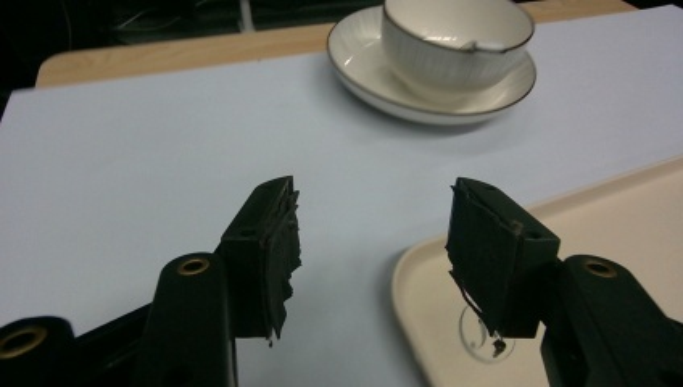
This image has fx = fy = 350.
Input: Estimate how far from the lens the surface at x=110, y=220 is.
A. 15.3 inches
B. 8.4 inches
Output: B.
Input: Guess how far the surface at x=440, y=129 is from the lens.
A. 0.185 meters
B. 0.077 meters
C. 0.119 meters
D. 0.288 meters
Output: D.
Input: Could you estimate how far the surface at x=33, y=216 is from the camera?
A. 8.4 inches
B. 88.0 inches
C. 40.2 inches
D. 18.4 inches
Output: A.
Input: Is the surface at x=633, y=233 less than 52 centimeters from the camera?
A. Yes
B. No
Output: A.
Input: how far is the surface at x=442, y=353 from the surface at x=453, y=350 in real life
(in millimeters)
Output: 6 millimeters
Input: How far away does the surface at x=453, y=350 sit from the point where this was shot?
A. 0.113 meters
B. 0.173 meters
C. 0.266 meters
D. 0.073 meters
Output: B.
